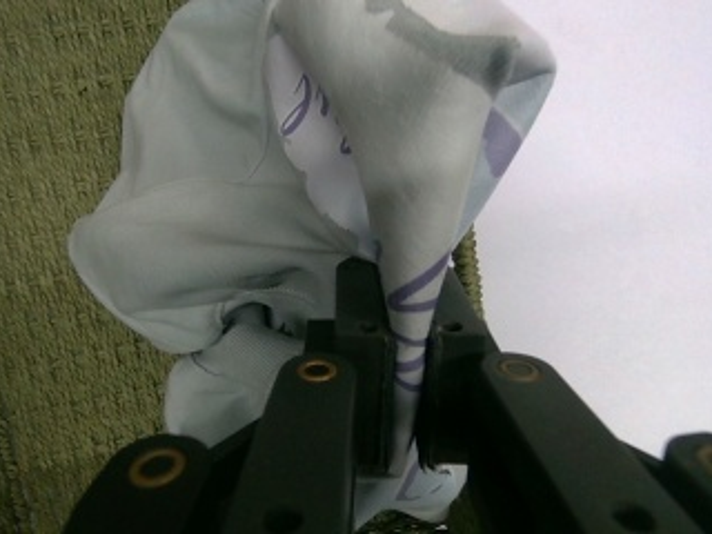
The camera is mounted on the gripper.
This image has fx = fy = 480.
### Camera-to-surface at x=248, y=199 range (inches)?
It's 6 inches away.

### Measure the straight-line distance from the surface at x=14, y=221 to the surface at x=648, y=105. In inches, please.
Somewhere around 15 inches.

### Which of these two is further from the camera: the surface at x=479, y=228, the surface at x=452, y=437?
The surface at x=479, y=228 is the more distant one.

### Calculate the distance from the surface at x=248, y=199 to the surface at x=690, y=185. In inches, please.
Straight line: 11 inches.

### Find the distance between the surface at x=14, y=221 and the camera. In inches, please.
Estimated at 10 inches.

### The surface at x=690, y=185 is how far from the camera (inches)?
Estimated at 12 inches.

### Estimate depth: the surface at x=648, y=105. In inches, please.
Maybe 12 inches.

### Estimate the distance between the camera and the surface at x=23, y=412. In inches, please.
I'd say 10 inches.

